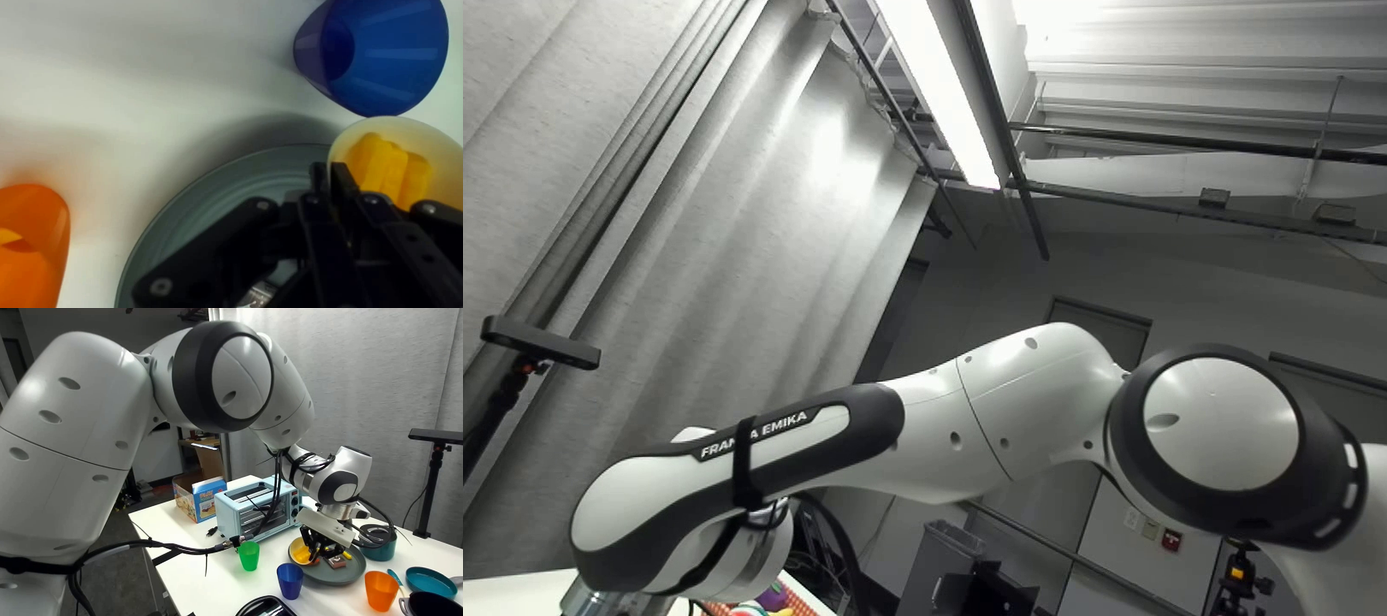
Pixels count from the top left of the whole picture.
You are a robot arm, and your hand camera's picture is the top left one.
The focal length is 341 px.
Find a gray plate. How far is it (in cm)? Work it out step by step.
Position in the image: (166, 238)
Endpoints: (123, 272), (309, 145)
Apparent span = √((309 − 123)² + (272 − 145)²) = 225 px
Physical span ≈ 14.9 cm
Depth = focal length × physical span ÷ apparent span = 341 × 14.9 ÷ 225 = 22.6 cm
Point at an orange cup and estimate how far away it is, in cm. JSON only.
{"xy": [32, 263], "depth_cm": 21.9}
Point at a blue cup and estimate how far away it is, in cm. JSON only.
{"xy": [381, 50], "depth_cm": 22.0}
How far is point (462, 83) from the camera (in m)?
0.298
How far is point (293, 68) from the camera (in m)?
0.257
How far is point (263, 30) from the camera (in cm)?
24.5
